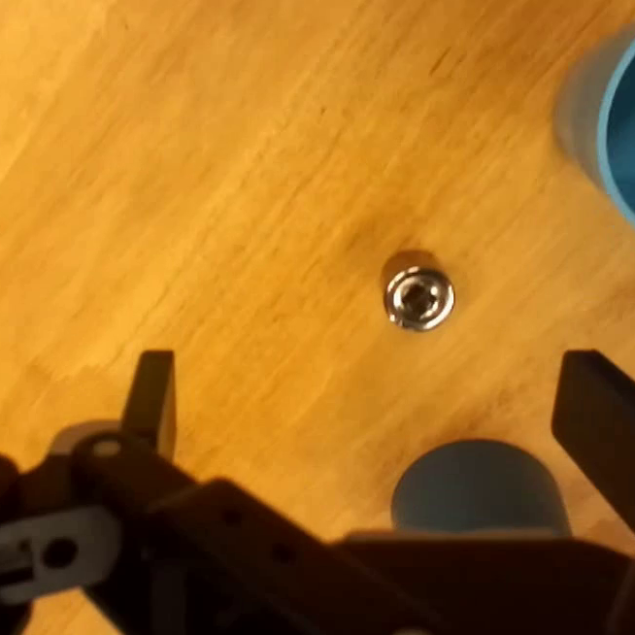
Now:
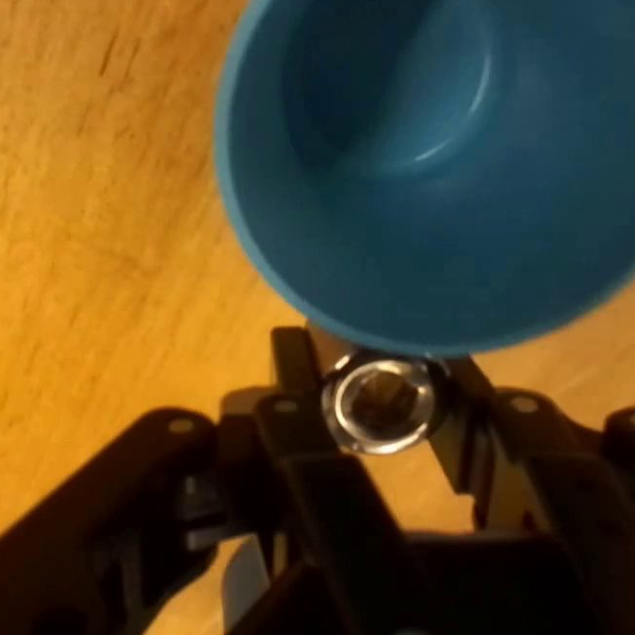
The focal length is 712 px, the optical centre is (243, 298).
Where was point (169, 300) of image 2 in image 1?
[426, 243]
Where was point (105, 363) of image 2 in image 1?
[362, 284]
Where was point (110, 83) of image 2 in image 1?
[435, 80]
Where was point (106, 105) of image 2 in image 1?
[428, 94]
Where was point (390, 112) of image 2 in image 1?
[627, 133]
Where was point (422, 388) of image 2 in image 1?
moved
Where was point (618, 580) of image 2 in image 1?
on the gripper
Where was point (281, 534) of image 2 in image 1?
on the gripper
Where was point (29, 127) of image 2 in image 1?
[368, 100]
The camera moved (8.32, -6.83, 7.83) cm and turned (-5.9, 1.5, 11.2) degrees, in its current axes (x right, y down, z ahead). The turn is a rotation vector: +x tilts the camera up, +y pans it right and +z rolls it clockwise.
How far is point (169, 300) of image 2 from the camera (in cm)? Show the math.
Same point in image 1: (426, 243)
Lens distortion: small
Corrected for the turn = (426, 243) rotated by (5.9, -1.5, -11.2) degrees = (388, 136)
Disparity in x = 388 − 169 = 219 px
Pixels from centre = 388 − 243 = 145 px
Depth = (focal length × move right − pixels from centre × move ahead) / disparity = (712 × 8.32 − 145 × 7.83) / 219 = (5923.84 − 1135.35) / 219 = 4788.49 / 219 = 21.9 cm
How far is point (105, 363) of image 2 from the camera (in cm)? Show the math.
Same point in image 1: (362, 284)
Lens distortion: small
Corrected for the turn = (362, 284) rotated by (5.9, -1.5, -11.2) degrees = (332, 190)
Disparity in x = 332 − 105 = 227 px
Pixels from centre = 332 − 243 = 89 px
Depth = (focal length × move right − pixels from centre × move ahead) / disparity = (712 × 8.32 − 89 × 7.83) / 227 = (5923.84 − 696.87) / 227 = 5226.97 / 227 = 23.0 cm
